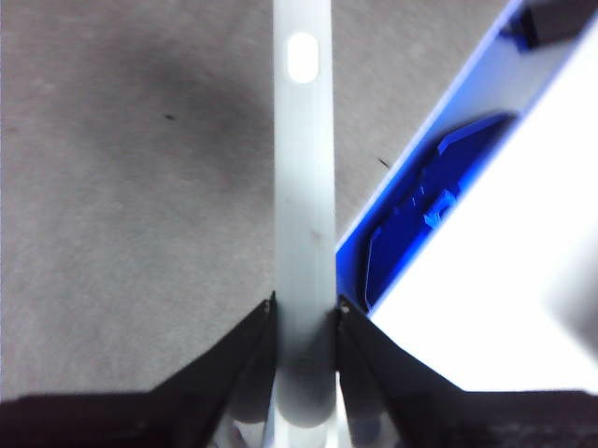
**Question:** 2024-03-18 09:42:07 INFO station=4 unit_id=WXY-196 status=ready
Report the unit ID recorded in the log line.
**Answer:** WXY-196

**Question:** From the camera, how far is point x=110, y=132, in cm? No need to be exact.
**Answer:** 31

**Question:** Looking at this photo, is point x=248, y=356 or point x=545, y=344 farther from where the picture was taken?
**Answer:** point x=545, y=344

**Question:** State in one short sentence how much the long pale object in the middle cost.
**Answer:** The photo can't show what it cost.

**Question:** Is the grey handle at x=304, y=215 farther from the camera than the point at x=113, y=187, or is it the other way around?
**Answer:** point at x=113, y=187

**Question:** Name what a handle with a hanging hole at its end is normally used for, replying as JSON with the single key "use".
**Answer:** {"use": "holding a tool and hanging it up"}

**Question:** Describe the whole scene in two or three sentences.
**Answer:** A long, smooth, pale grey object with a hole near its top end runs down the middle of the view, with dark gripper parts at the bottom edge. Behind it is a speckled grey-brown surface. On the right is a blue and white object with a very bright white area.

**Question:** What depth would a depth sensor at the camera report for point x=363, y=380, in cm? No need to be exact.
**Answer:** 9

